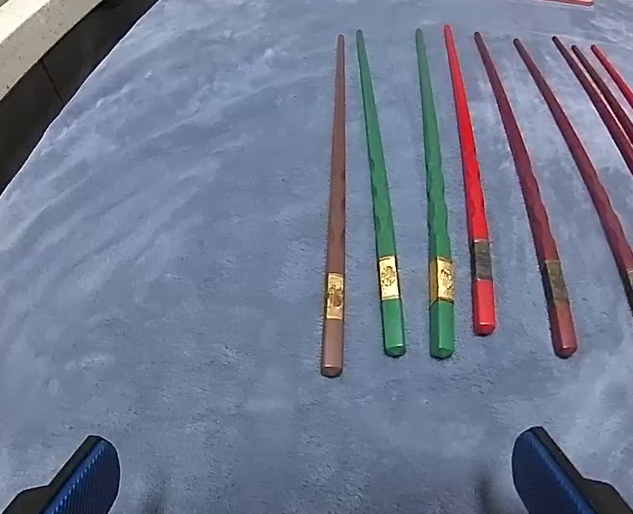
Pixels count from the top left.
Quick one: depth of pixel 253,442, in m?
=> 0.150 m
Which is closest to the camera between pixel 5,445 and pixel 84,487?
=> Pixel 84,487
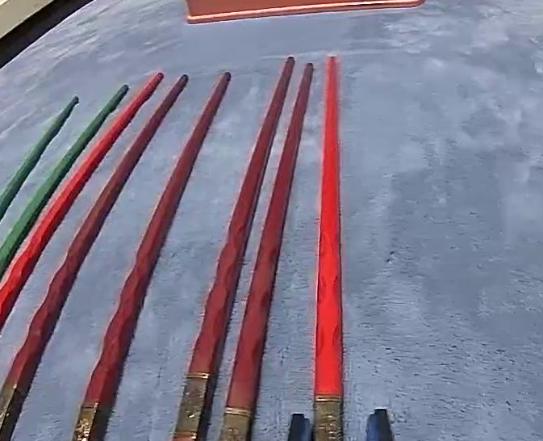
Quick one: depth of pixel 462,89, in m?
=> 0.227 m
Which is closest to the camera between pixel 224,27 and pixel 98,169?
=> Pixel 98,169
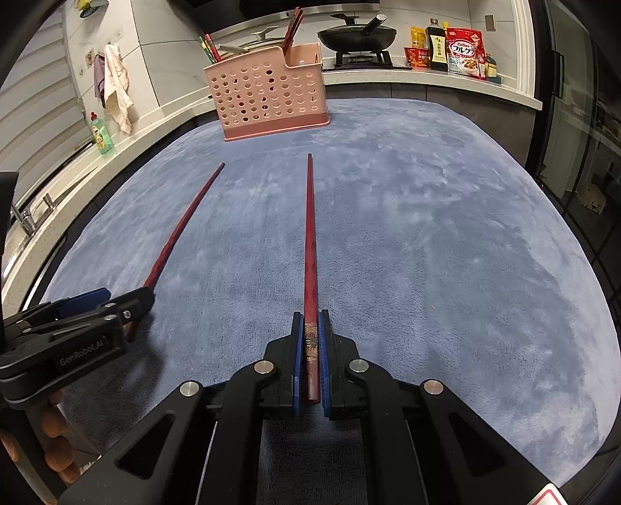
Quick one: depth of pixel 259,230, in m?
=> 0.180 m
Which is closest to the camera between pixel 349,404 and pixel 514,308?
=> Pixel 349,404
